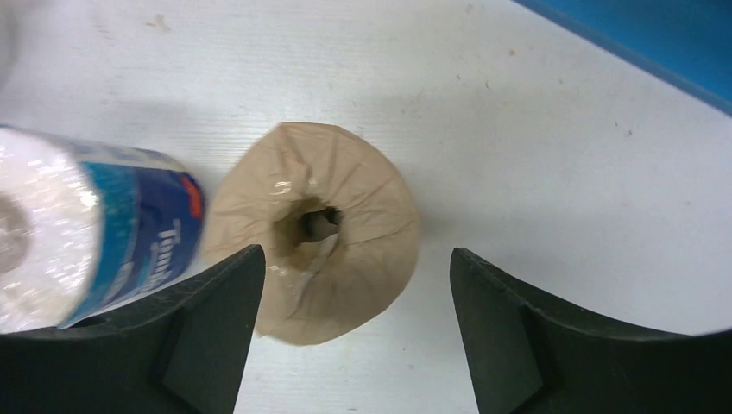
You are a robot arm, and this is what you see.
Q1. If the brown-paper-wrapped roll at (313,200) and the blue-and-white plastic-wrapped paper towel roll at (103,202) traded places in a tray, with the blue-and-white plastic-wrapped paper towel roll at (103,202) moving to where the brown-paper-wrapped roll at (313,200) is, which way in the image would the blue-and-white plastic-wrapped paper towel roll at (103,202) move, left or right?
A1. right

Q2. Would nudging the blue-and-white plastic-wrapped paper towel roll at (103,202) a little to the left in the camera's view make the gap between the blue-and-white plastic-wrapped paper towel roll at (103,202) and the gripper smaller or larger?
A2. larger

